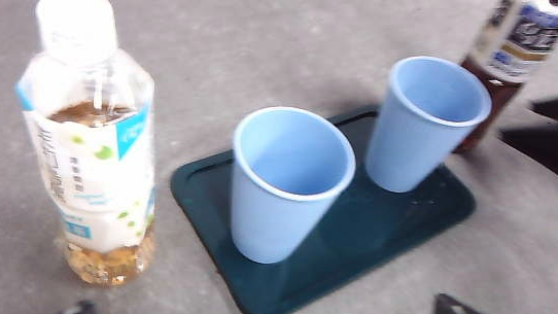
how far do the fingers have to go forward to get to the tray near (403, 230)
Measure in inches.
11.5 inches.
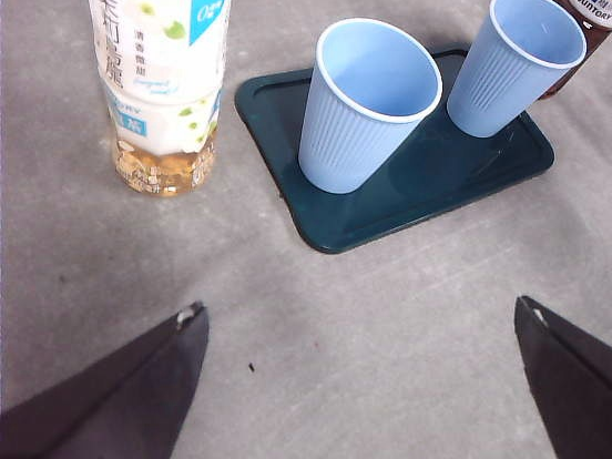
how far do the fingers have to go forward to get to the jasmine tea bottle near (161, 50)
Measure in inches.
5.3 inches.
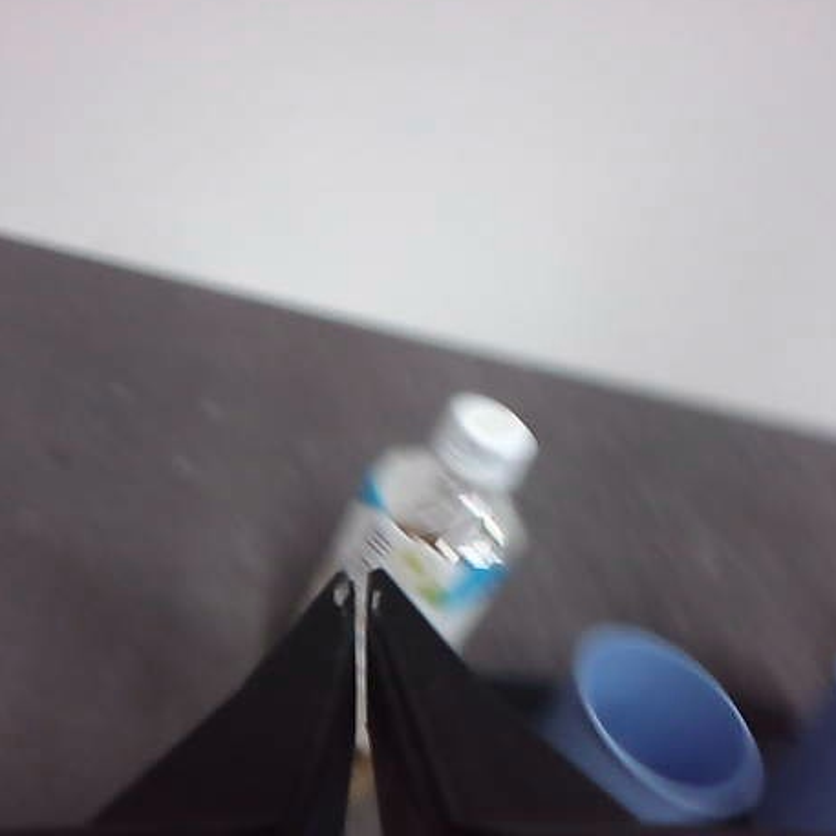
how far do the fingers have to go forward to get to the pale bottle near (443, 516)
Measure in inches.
6.6 inches.
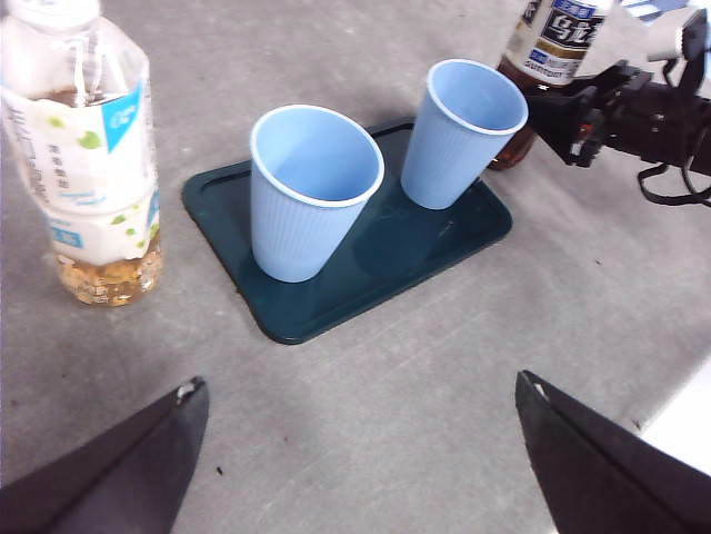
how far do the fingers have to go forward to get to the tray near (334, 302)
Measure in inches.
9.6 inches.
